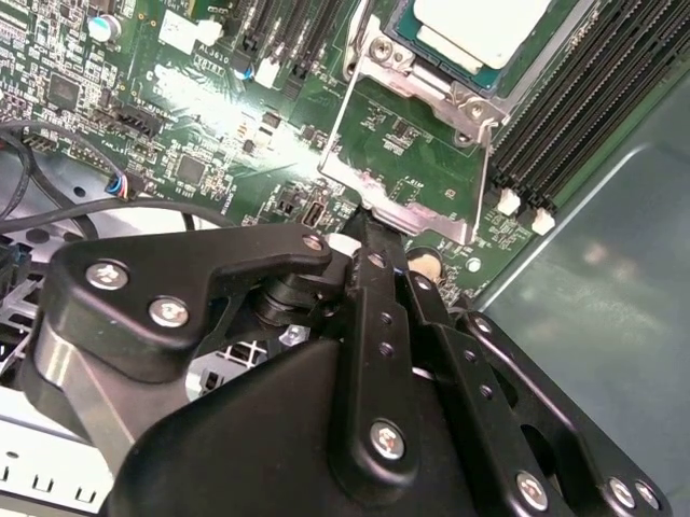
Could you figure out which of the pale cpu at (485, 27) and the surface at (257, 205) is farther away? The surface at (257, 205)
What distance is the surface at (424, 208) from the camera at? Around 20.3cm
Farther one, the surface at (416, 465) or the surface at (566, 491)? The surface at (566, 491)
